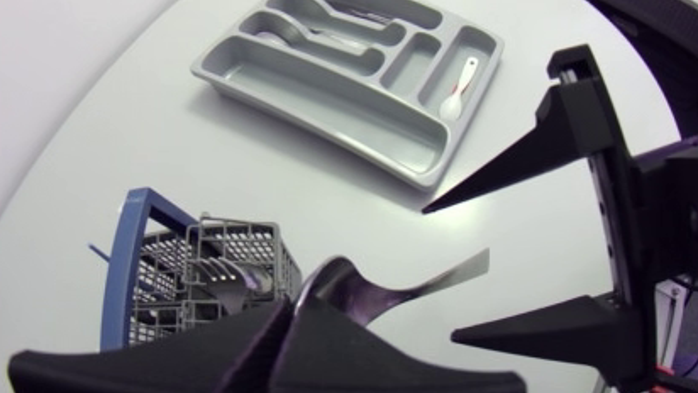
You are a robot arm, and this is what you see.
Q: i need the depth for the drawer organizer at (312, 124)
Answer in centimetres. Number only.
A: 42.7
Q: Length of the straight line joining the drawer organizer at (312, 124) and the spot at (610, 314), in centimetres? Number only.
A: 35.9
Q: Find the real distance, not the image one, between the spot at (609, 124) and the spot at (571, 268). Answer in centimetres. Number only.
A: 30.9
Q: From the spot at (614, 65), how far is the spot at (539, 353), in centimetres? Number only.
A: 60.9
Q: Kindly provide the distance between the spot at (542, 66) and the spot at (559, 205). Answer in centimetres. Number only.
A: 23.7
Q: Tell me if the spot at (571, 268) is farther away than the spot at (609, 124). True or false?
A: true
